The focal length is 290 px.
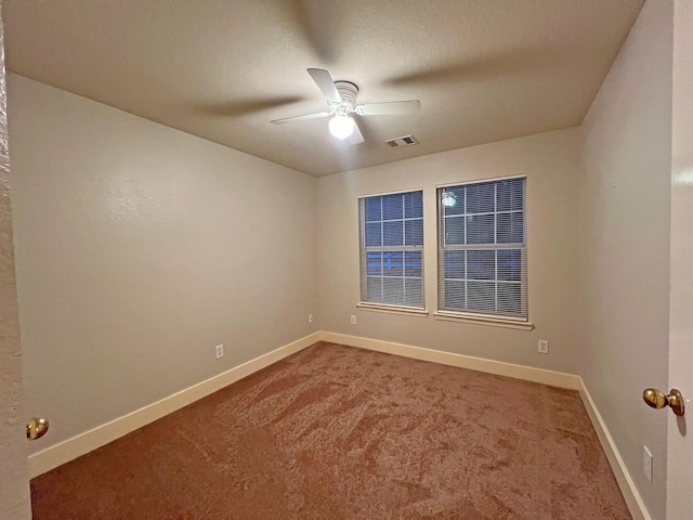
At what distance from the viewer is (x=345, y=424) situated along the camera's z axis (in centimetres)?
217

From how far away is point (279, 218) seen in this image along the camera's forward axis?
137 inches

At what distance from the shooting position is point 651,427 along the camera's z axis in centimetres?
125

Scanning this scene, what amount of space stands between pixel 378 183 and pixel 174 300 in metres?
2.54

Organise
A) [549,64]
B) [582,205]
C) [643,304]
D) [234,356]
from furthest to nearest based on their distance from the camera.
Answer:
[234,356] > [582,205] > [549,64] > [643,304]

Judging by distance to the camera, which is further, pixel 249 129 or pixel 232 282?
pixel 232 282

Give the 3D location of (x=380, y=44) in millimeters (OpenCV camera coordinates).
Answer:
(178, -1124, 1503)

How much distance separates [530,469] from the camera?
1.70 metres

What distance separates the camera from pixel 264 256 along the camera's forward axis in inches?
129

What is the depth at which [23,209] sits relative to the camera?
1693 mm

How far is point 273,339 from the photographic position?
3361mm

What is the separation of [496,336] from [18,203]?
3831mm

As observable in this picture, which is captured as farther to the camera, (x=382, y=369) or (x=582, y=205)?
(x=382, y=369)

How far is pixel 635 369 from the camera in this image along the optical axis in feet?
4.63

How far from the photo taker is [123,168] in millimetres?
2117

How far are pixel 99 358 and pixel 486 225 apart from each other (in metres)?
3.54

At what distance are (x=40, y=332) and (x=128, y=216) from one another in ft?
2.93

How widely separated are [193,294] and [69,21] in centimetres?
188

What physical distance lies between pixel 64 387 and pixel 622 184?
3546 millimetres

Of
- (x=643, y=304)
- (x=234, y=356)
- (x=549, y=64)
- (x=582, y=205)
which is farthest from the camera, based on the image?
(x=234, y=356)

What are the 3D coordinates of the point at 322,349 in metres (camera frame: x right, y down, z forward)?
(-0.32, 1.17, 3.75)

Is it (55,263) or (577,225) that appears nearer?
(55,263)

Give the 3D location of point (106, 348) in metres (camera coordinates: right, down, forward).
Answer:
(-1.70, 0.63, 2.04)
